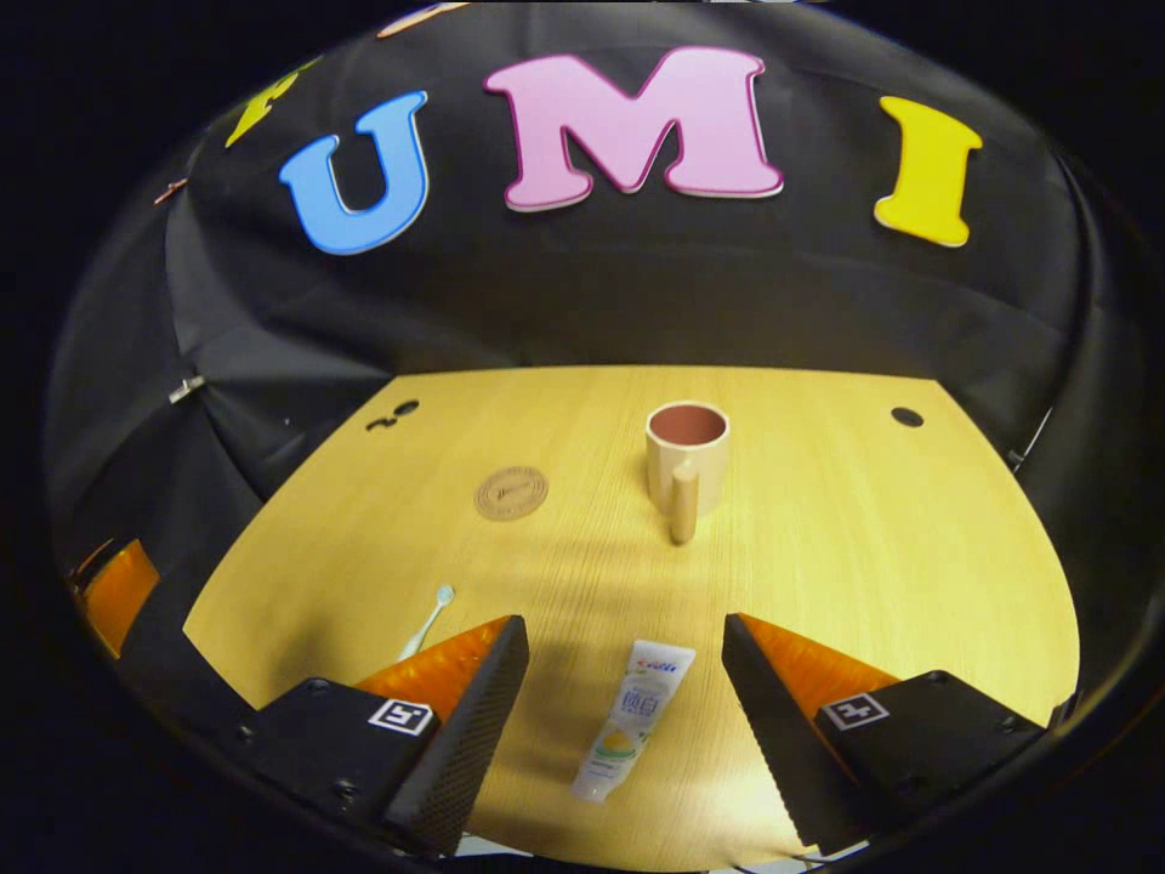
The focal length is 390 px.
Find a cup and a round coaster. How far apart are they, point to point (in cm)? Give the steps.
Cup: pixel (686, 455), depth: about 32.5 cm
Round coaster: pixel (510, 492), depth: about 43.3 cm
Offset across the image: about 18.9 cm
Depth offset = 43.3 - 32.5 = 10.8 cm
Total distance = sqrt(offset across the image^2 + depth offset^2) = sqrt(18.9^2 + 10.8^2) = 21.8 cm
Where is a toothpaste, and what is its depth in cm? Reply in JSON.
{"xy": [632, 721], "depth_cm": 21.1}
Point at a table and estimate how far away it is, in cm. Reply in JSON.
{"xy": [873, 584], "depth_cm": 26.9}
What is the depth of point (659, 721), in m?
0.209
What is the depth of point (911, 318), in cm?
46.7
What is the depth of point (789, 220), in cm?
39.8
